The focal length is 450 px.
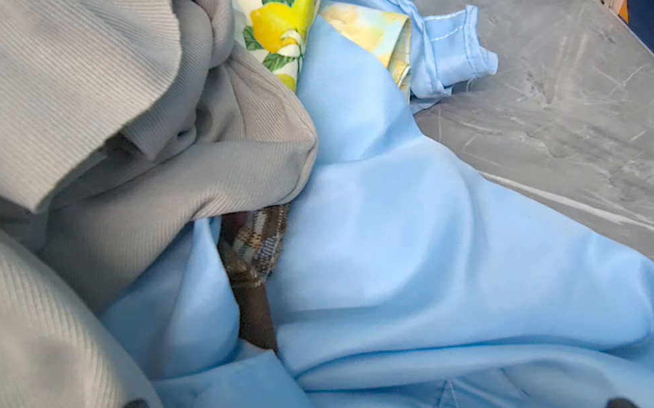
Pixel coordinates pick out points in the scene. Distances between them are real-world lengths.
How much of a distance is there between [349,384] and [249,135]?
9.4 cm

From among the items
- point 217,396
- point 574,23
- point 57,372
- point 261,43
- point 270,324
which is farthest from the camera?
point 574,23

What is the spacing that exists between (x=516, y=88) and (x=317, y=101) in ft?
0.50

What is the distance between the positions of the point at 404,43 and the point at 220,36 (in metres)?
0.11

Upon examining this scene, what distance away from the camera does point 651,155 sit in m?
0.23

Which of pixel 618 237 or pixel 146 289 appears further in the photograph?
pixel 618 237

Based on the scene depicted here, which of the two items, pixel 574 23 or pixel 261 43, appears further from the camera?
pixel 574 23

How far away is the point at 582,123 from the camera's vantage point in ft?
0.84

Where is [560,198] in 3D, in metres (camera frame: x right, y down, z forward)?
(0.123, -0.003, 0.223)

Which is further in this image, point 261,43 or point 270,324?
point 261,43

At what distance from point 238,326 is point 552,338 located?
113 millimetres

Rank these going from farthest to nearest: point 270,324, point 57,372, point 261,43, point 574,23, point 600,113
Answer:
point 574,23
point 600,113
point 261,43
point 270,324
point 57,372

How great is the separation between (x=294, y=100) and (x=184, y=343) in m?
0.09

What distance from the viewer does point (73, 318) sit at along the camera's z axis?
10.2cm

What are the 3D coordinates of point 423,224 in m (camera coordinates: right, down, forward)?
(0.039, 0.007, 0.177)

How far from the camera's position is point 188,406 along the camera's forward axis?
13.7 cm

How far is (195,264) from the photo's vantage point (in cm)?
14.2

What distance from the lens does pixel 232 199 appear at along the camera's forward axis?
0.15m

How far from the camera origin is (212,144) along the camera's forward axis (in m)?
0.16

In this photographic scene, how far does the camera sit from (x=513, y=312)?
164mm

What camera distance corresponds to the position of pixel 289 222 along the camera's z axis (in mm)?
179

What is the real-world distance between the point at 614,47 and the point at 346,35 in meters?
0.22

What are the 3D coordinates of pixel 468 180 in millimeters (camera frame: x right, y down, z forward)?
(64, -10, 195)
